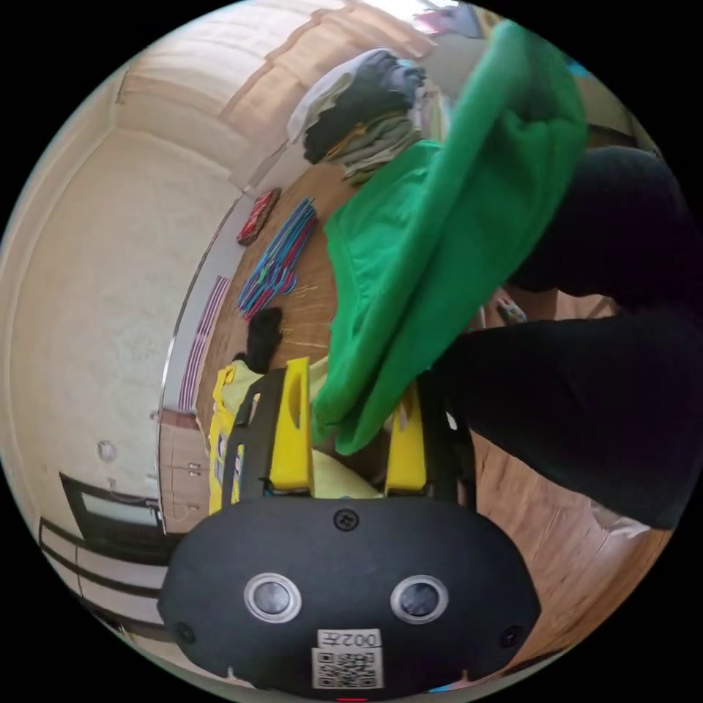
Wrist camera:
Is the point at [286, 501] at less than 100 mm from the camera? (yes/no)
Yes.
How far off is the point at [288, 428] from the point at [286, 501], in mm?
32 mm.
Checking: how far is the point at [302, 209] from my camera right now, in mm?
548 mm.
Determine whether the point at [266, 322] is located at a distance greater than 300 mm from the camera. (yes/no)
Yes.
